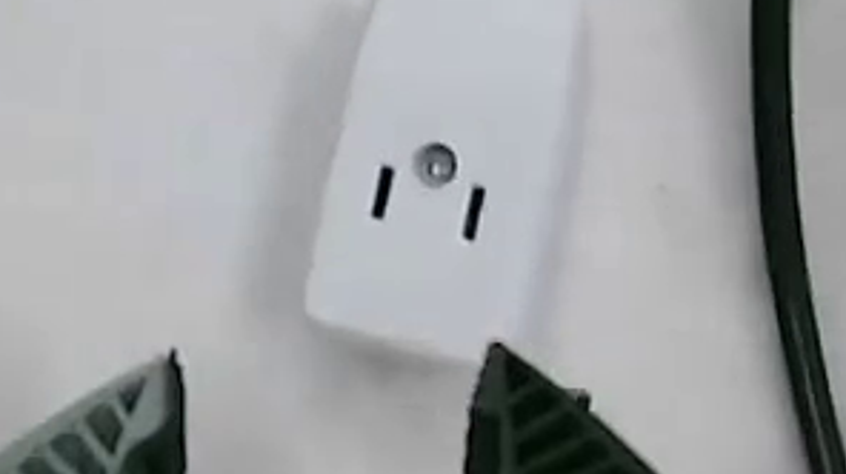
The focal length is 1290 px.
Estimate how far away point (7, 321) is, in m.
0.225
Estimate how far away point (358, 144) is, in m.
0.191
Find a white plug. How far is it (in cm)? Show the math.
Pixel: (458, 132)
Edge pixels: (347, 112), (569, 166)
Size in the image = sqrt((569 - 347)**2 + (166 - 112)**2) = 228 px
True size ~ 3.3 cm
Depth = focal length * true size / size in the image = 1290 * 3.3 / 228 = 18.7 cm
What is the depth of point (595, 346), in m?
0.187
